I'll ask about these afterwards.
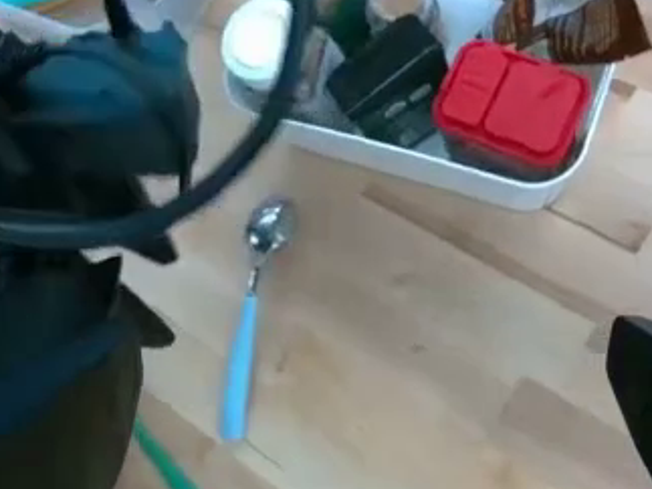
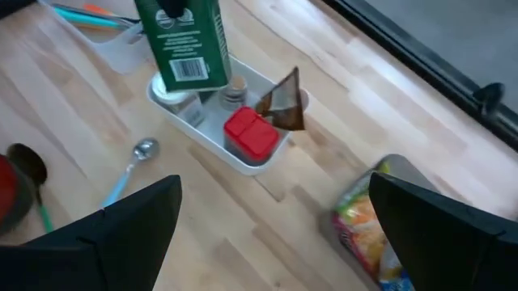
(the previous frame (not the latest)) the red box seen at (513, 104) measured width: 0.067 m
